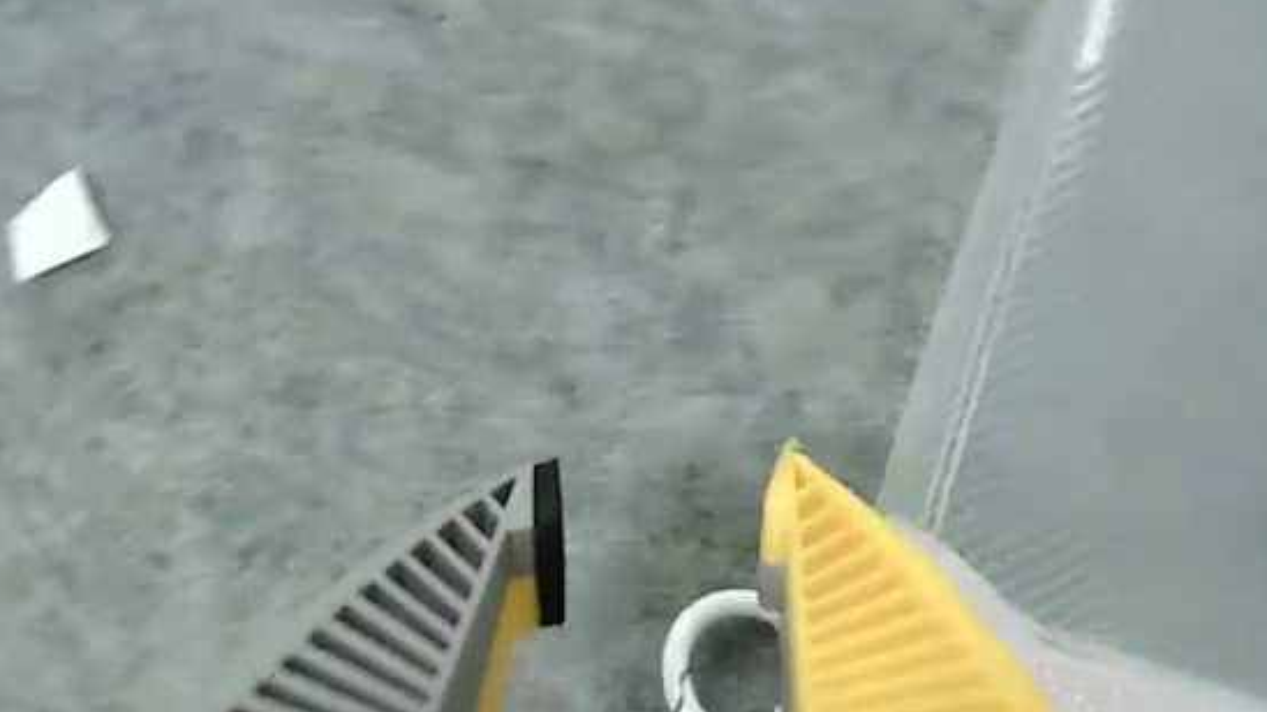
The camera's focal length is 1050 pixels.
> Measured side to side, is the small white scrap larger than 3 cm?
No
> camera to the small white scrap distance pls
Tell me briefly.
Close to 15.5 cm.
